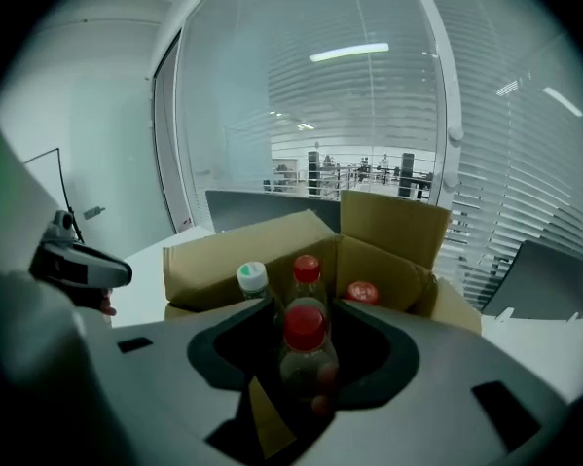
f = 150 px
> From the camera, how far is the point at (x=425, y=215)? [inches] A rough figure will do.
5
> how far apart the point at (x=386, y=128) and the point at (x=412, y=256)
[inches] A rough figure will do.
11
> the depth at the point at (x=385, y=110)? [inches] A rough figure will do.
9
> Give the 3D distance separating the point at (x=394, y=178) and the point at (x=425, y=215). [inches] A rough figure will do.
8
> Tell me the distance from the viewpoint to the point at (x=244, y=174). [inches] A rough figure will do.
23
> Compare the point at (x=386, y=128) with the point at (x=412, y=256): which one is closer to the camera?
point at (x=412, y=256)
> How far apart are the point at (x=244, y=174) and the point at (x=385, y=110) in real space, point to point? [inches] A rough figure will do.
21
